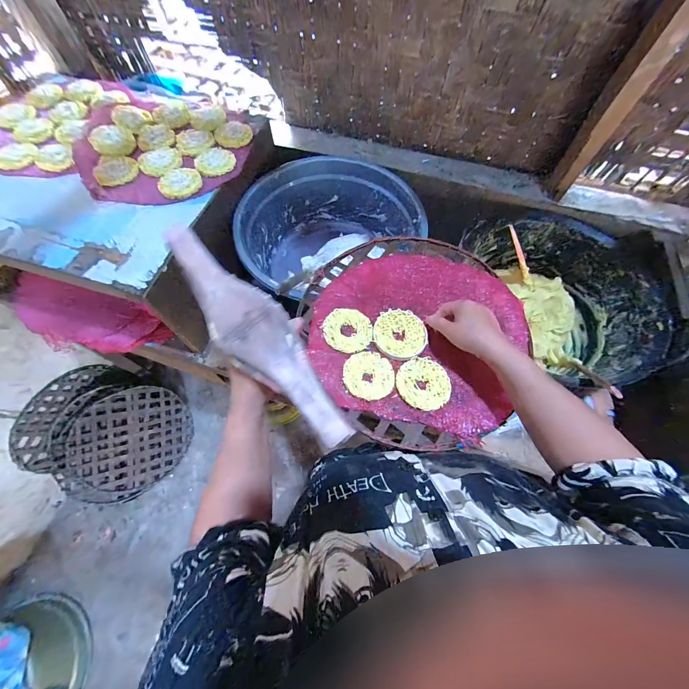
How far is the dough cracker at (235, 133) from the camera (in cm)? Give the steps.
Opposite edges: (213, 135), (253, 135)
True size ≈ 8.8 cm
Apparent size = 253 − 213 = 40 px
Focal length ≈ 300 px
Depth = focal length × true size / apparent size = 300 × 8.8 / 40 = 66.0 cm
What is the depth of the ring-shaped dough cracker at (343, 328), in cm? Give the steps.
Opposite edges: (321, 331), (373, 331)
True size ≈ 8.5 cm
Apparent size = 373 − 321 = 52 px
Depth = focal length × true size / apparent size = 300 × 8.5 / 52 = 49.0 cm
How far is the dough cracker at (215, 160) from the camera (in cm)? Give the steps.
Opposite edges: (194, 162), (236, 162)
True size ≈ 8.8 cm
Apparent size = 236 − 194 = 42 px
Depth = focal length × true size / apparent size = 300 × 8.8 / 42 = 62.9 cm
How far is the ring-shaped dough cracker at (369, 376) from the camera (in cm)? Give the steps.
Opposite edges: (342, 376), (395, 376)
True size ≈ 8.0 cm
Apparent size = 395 − 342 = 53 px
Depth = focal length × true size / apparent size = 300 × 8.0 / 53 = 45.3 cm
